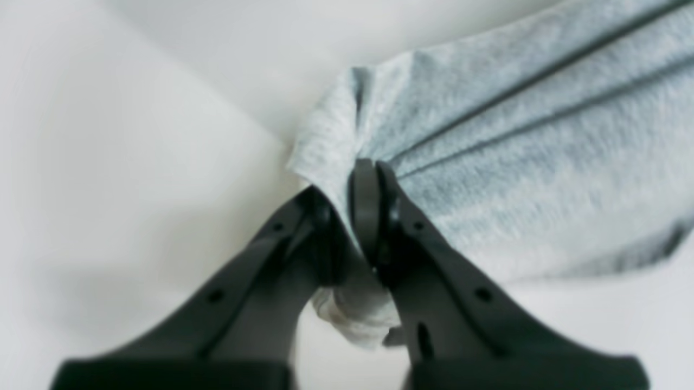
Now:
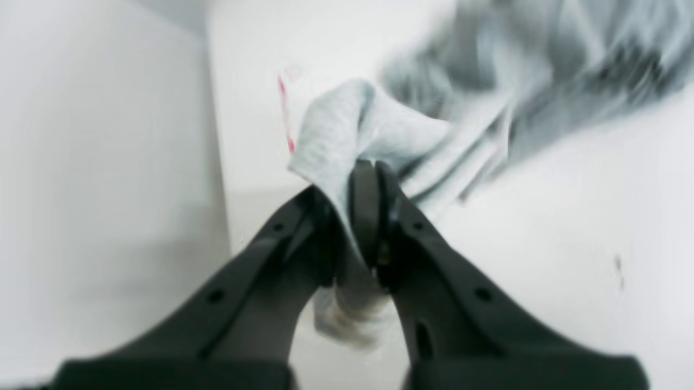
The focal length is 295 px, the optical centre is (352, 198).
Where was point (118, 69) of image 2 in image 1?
[236, 177]
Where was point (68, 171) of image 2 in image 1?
[179, 255]
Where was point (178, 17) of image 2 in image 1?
[285, 141]
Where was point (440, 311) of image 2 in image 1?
on the gripper
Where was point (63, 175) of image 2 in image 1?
[175, 258]
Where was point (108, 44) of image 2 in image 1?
[235, 157]
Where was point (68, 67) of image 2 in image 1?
[205, 172]
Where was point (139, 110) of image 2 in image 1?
[241, 210]
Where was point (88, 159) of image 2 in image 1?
[196, 247]
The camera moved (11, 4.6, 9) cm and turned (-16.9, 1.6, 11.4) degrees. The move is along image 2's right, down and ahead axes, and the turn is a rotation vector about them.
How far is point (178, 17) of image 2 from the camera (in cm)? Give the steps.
In image 1: (285, 141)
Lens distortion: small
With the camera's turn undone = (285, 141) rotated by (16.9, -1.6, -11.4) degrees = (249, 60)
Shift in x = 249 - 178 = 71 px
Pixels from centre = 249 - 352 = -103 px
Depth = (focal length × move right - pixels from centre × move ahead) / shift = (295 × 11 - (-103) × 9) / 71 = (3245 - (-927)) / 71 = 4172 / 71 = 58.8 cm
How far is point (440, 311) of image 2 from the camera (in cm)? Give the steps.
In image 1: it moves with the camera, so can't triangulate
Estimated depth ≈ 6.8 cm
